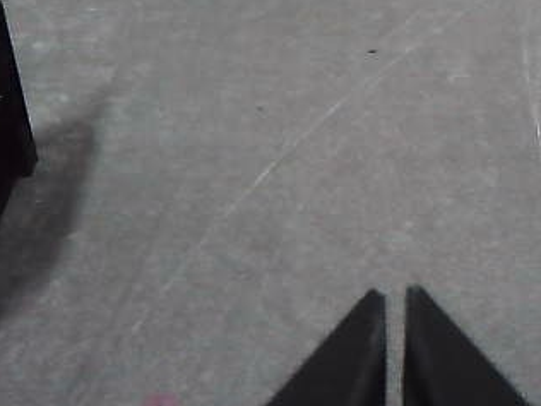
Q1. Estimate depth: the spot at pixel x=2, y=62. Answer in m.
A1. 0.326

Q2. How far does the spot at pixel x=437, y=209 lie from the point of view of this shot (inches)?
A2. 13.0

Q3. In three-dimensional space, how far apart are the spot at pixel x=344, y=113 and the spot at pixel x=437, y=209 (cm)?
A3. 8.7

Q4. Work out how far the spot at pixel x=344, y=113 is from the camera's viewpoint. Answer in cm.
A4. 39.4

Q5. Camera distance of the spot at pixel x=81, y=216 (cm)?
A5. 33.6

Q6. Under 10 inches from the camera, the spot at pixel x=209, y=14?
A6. No

